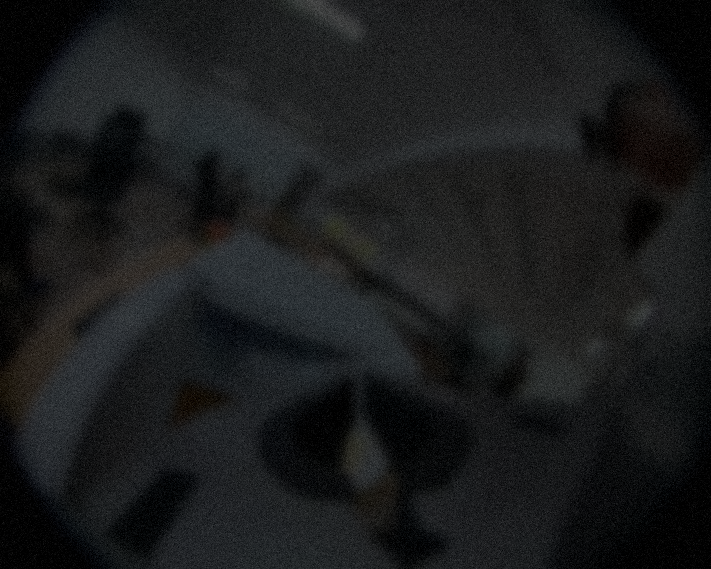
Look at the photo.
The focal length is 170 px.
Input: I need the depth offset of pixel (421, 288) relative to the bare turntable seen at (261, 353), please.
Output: approx. 573.2 cm
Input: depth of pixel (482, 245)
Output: approx. 398.5 cm
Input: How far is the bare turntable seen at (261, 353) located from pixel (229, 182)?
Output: approx. 253.5 cm
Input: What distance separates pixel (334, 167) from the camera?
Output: approx. 432.8 cm
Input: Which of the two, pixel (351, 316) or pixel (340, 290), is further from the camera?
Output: pixel (340, 290)
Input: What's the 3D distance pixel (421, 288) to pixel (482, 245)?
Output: approx. 265.6 cm
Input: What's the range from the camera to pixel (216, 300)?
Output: approx. 16.3 cm
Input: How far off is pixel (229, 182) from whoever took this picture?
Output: approx. 169.7 cm
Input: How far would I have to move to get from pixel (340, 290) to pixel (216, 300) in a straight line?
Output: approx. 29.7 cm
